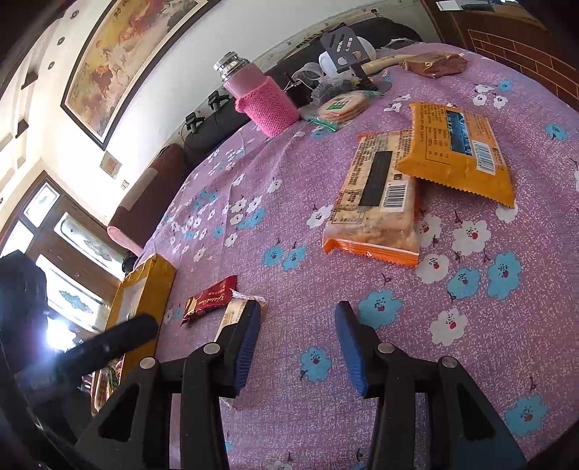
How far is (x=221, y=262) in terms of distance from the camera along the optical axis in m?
0.244

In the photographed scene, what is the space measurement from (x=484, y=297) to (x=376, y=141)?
0.497ft

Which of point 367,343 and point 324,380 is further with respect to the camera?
point 324,380

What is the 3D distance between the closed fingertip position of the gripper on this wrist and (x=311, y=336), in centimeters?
2.2

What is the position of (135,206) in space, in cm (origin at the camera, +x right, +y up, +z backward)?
(-108.8, 28.8, -122.0)

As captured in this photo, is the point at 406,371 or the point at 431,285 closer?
the point at 406,371

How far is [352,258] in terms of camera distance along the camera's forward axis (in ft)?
0.487

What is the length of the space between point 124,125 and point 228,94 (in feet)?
3.841

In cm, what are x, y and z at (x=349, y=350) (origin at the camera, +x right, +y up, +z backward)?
(2.3, -4.3, -8.6)

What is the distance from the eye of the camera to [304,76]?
374mm

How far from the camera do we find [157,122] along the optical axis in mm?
1496

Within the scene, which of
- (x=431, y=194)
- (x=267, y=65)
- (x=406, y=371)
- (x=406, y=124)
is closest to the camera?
(x=406, y=371)

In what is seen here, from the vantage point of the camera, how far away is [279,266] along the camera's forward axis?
186 millimetres

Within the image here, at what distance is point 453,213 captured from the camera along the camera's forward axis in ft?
0.378

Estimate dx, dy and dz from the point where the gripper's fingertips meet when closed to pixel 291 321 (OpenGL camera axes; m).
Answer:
(-0.004, -0.014, -0.020)

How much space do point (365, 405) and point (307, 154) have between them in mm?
266

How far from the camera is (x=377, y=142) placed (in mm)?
168

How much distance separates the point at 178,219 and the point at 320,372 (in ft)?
1.326

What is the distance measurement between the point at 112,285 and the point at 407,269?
3632mm

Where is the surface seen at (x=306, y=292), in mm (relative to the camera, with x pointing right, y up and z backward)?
(8, -31, -155)

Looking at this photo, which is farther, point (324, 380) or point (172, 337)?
point (172, 337)

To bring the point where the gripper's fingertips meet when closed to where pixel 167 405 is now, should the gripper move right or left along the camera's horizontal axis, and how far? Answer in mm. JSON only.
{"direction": "left", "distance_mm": 47}

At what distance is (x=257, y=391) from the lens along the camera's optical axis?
0.130 m

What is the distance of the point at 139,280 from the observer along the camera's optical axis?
0.374 metres

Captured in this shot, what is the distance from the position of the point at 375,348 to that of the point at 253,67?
0.423m

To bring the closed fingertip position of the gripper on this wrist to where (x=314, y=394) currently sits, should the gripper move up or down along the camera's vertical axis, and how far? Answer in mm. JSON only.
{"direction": "down", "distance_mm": 48}

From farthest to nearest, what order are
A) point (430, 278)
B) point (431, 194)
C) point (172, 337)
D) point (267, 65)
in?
1. point (267, 65)
2. point (172, 337)
3. point (431, 194)
4. point (430, 278)
